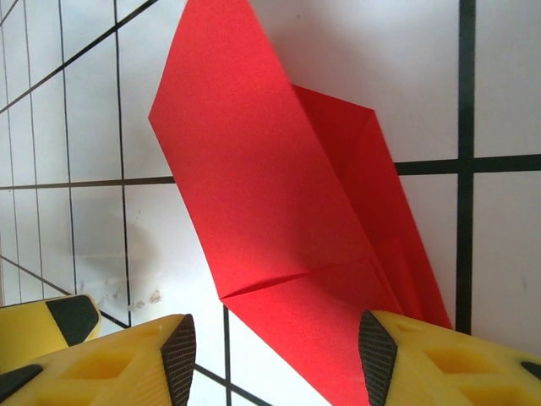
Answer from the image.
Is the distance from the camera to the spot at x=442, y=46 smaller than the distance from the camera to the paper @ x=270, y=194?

Yes.

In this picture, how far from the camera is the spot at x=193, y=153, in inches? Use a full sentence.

The camera sees the spot at x=193, y=153 at a depth of 5.8 inches.

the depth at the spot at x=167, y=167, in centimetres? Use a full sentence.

The spot at x=167, y=167 lies at roughly 18.5 centimetres from the camera.

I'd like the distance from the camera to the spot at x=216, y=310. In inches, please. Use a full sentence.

The spot at x=216, y=310 sits 6.4 inches from the camera.

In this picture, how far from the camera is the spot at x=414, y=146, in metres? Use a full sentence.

In this image, the depth of the spot at x=414, y=146 is roughly 0.098 metres.

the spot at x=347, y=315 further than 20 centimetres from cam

No.

